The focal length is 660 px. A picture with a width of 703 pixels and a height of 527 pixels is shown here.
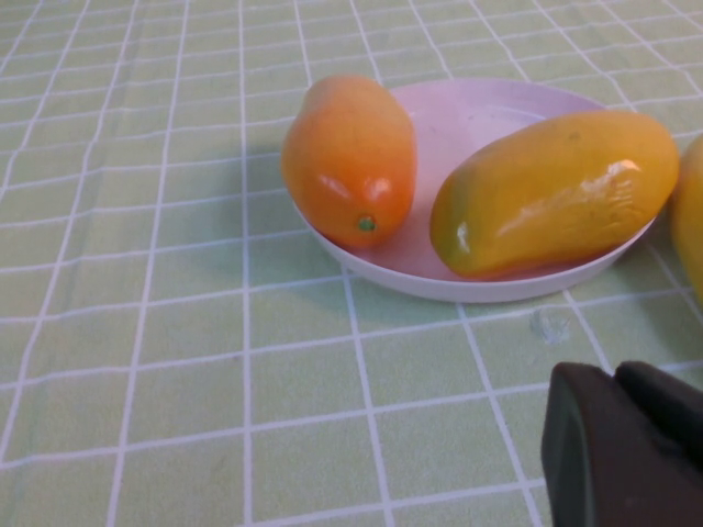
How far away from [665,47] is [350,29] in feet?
0.748

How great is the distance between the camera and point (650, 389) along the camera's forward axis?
3.86 inches

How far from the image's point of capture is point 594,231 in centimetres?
27.4

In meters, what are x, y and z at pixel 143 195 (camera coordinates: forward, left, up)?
(0.380, 0.116, 0.044)

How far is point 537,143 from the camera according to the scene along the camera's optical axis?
282 millimetres

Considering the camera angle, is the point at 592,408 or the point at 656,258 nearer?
the point at 592,408

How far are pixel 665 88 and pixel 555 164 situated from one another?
197 mm

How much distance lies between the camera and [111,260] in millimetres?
340

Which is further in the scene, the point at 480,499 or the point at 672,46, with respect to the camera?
the point at 672,46

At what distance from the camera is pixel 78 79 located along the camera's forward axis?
503mm

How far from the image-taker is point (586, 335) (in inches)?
10.86

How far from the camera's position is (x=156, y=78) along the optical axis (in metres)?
0.492

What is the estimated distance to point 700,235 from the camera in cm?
27.8

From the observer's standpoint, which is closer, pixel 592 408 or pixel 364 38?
pixel 592 408

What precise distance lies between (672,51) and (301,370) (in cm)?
35.6

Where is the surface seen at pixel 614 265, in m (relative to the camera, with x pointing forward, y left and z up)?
(0.304, -0.122, 0.003)

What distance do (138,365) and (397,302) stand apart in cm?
11.6

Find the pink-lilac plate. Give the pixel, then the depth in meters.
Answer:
(483, 110), 0.404 meters
